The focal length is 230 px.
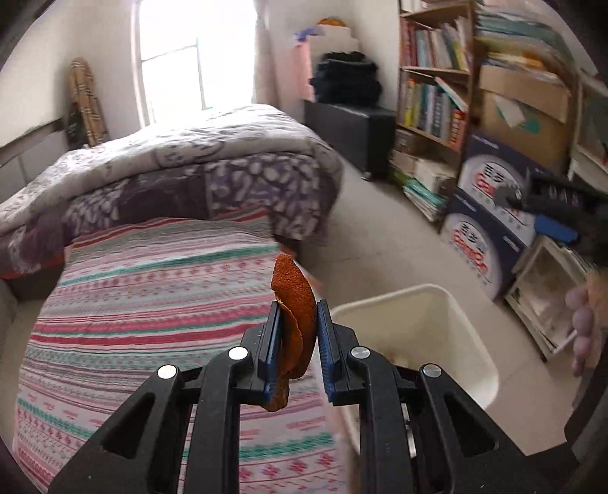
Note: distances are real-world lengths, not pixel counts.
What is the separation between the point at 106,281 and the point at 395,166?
4.133ft

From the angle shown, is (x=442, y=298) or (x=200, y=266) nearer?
(x=442, y=298)

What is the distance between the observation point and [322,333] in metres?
0.090

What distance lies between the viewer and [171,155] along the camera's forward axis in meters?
0.528

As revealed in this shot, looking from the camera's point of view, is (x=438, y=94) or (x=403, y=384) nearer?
(x=403, y=384)

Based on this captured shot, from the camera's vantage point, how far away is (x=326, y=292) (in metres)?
0.676

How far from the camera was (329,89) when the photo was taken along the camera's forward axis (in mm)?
1380

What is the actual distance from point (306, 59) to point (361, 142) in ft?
3.790

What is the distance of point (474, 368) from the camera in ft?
0.808

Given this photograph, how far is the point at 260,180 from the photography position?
20.45 inches

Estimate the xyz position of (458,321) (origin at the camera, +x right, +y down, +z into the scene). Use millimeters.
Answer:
(247, 109, 292)

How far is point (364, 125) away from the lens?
3.421 ft

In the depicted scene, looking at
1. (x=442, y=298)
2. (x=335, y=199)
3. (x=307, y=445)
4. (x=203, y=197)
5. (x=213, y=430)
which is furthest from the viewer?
(x=335, y=199)

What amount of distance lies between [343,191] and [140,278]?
101.9 centimetres

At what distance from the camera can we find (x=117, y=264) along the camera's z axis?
14.84 inches

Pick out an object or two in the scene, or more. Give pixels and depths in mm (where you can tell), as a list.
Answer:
- orange peel [295, 300]: 109 mm
- folded quilt [182, 171]: 512 mm
- striped bedspread [152, 304]: 318 mm
- stacked water cartons [479, 213]
- white trash bin [418, 323]: 371 mm

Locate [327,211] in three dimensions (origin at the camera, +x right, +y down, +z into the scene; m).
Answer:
(0.076, -0.111, 0.630)

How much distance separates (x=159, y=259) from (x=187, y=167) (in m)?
0.268
